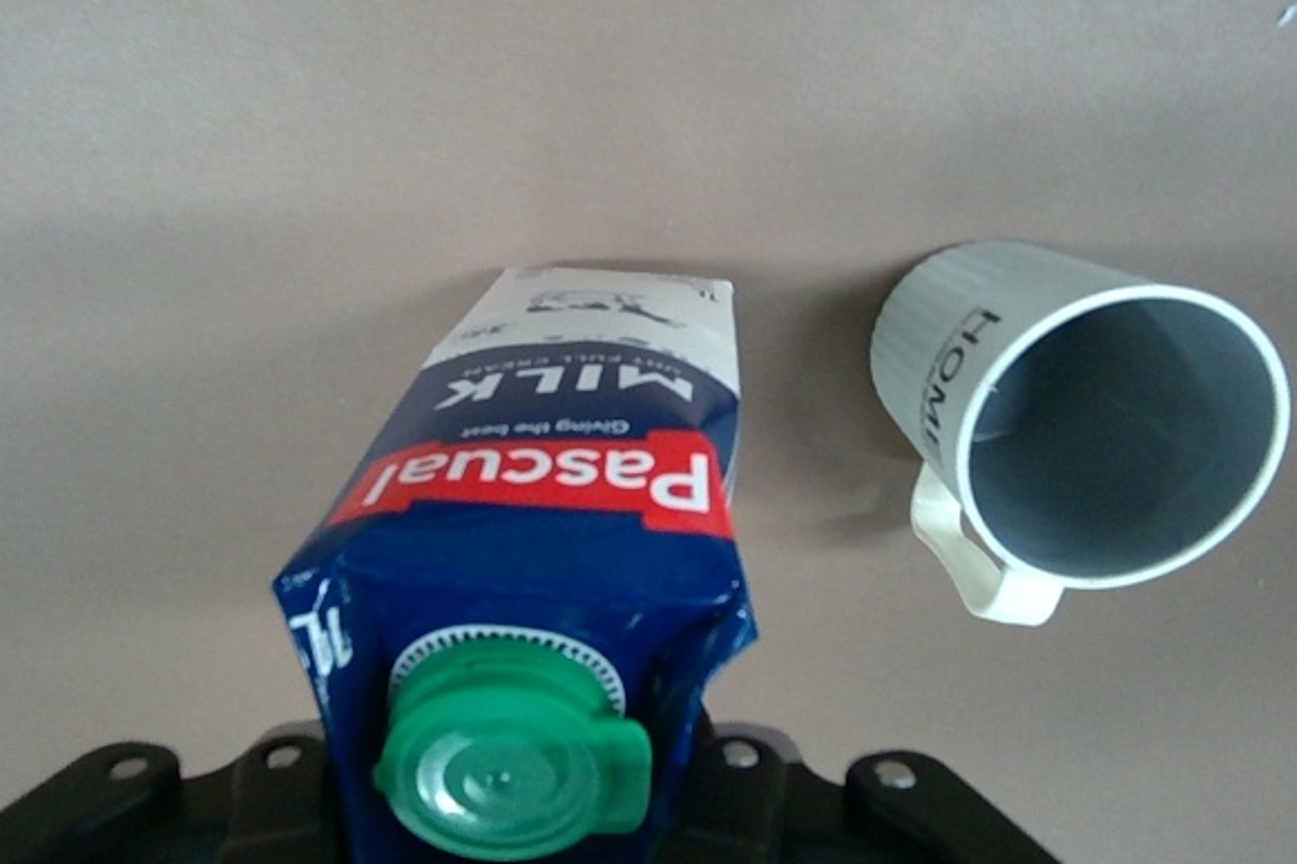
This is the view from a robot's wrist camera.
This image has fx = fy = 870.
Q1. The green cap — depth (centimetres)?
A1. around 10.2 cm

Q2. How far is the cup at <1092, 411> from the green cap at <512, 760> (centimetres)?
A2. around 25.4 cm

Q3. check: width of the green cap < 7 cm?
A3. yes

